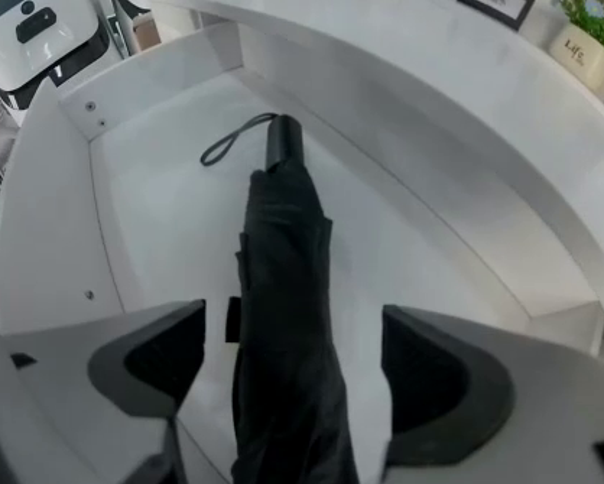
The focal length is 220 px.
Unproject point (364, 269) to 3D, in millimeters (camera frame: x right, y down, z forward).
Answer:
(53, 24, 184)

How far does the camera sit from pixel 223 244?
0.186 meters

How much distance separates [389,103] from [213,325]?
24.0cm

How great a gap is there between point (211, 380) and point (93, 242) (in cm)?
17.9

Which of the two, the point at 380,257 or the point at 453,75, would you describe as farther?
the point at 380,257

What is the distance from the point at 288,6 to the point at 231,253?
0.229m

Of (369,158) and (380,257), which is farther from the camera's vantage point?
(369,158)

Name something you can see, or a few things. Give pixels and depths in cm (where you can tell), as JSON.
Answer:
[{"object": "umbrella", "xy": [285, 246]}, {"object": "drawer", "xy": [136, 189], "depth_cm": 19.9}]

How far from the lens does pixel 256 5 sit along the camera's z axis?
0.124m

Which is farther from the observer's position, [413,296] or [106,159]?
[106,159]

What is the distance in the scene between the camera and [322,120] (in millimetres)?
238

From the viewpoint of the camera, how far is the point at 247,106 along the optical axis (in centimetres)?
24.5

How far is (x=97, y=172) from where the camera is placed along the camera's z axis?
0.204m

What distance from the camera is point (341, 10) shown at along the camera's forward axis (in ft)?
0.390

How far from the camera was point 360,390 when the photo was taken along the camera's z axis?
0.154 meters

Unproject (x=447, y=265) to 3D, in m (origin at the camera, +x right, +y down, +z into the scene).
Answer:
(0.133, 0.025, 0.185)

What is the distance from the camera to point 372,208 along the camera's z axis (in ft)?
0.659

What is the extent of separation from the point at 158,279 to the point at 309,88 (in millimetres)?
262
